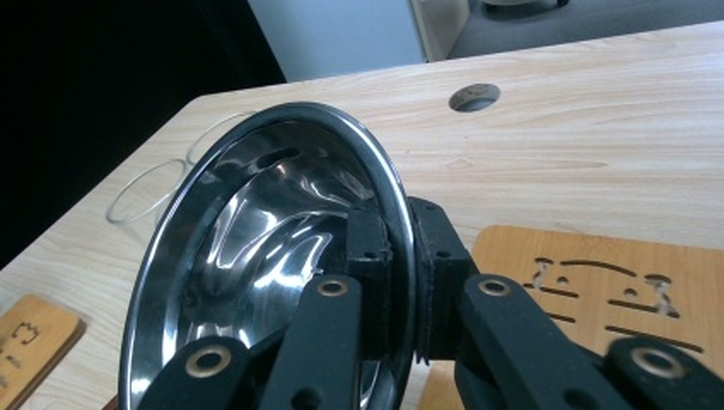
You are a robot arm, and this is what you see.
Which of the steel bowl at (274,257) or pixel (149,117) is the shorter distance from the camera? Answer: steel bowl at (274,257)
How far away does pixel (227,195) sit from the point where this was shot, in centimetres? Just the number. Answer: 17.9
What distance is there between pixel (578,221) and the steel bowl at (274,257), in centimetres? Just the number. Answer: 18.8
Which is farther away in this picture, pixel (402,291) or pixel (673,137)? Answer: pixel (673,137)
